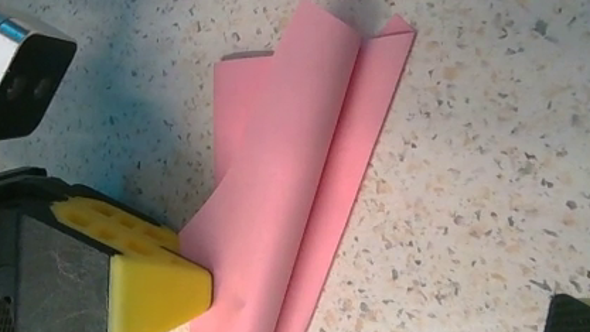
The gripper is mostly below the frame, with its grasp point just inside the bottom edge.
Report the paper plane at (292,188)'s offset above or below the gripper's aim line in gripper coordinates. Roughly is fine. down by 3 centimetres
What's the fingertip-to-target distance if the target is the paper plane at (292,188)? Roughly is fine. 9 centimetres
